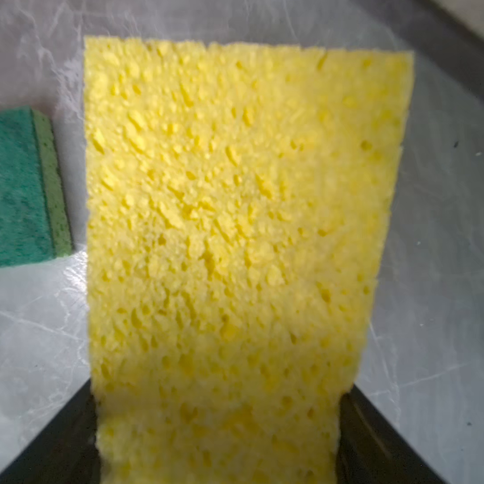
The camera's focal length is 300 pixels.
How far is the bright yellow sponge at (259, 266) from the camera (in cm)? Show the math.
Physical size ≈ 7.5 cm
Edges: (89, 262), (377, 269)
Size in pixels = √((377 − 89)² + (269 − 262)²) = 288 px
Distance from the camera = focal length × physical size ÷ size in pixels = 300 × 7.5 ÷ 288 = 7.8 cm
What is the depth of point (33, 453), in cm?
6.4
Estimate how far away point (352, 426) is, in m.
0.072
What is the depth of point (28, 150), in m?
0.144
